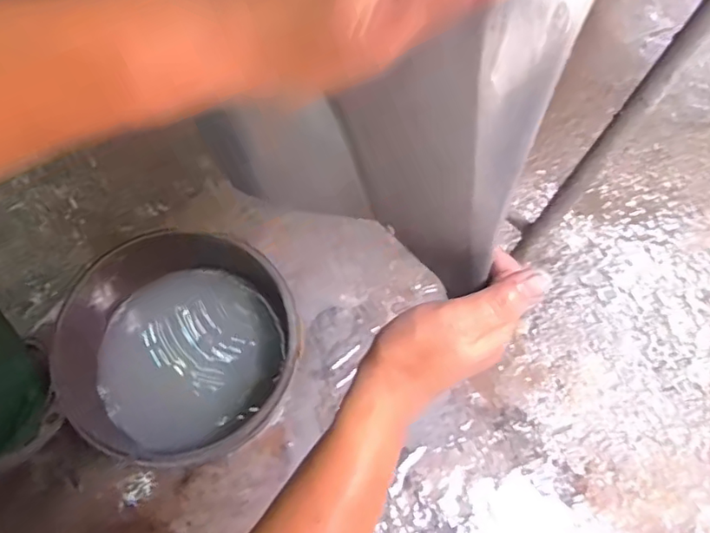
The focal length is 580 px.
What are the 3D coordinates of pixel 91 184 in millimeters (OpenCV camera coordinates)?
(-392, -122, 858)

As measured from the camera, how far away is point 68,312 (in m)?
0.564

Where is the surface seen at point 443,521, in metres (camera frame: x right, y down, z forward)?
(0.110, 0.319, 0.721)

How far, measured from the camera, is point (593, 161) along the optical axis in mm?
522

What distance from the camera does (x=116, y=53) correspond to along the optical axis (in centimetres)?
24.3

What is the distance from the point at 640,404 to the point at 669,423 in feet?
0.146

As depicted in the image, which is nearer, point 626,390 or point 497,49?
point 497,49

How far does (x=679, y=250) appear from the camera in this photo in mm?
881

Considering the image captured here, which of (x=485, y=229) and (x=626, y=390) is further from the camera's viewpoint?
(x=626, y=390)

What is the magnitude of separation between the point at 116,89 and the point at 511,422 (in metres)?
0.669

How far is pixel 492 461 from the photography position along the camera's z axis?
0.751 m

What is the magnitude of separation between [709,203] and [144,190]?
2.875 feet

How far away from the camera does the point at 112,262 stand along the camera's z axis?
1.890 ft

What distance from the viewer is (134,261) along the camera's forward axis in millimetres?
594

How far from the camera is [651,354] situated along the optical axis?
81.2 centimetres

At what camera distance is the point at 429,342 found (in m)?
0.335

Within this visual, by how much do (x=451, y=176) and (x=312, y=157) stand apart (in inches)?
4.24

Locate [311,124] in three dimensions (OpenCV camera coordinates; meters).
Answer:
(-0.029, -0.094, 0.381)

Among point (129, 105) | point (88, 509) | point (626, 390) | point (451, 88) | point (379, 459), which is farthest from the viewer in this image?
point (626, 390)

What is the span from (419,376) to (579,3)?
0.210m

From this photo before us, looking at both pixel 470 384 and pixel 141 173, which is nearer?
pixel 470 384

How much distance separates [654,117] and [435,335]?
2.704 ft

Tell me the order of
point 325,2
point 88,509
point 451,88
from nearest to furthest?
point 325,2 < point 451,88 < point 88,509
